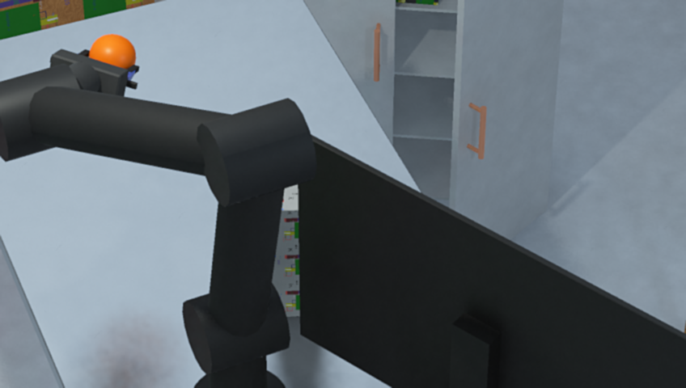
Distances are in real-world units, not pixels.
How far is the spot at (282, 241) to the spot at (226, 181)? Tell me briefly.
~51 centimeters
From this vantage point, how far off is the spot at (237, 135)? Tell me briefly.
About 276 centimeters.
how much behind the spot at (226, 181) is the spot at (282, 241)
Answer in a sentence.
Depth difference is 50 centimeters.
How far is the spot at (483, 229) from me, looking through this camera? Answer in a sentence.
It's roughly 287 centimeters from the lens.
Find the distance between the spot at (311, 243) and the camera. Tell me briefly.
311 centimeters, roughly.
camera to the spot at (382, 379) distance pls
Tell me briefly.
317 centimeters or so.
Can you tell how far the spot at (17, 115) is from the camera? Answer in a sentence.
That's 304 centimeters.
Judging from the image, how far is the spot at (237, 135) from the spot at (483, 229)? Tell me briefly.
Looks like 32 centimeters.
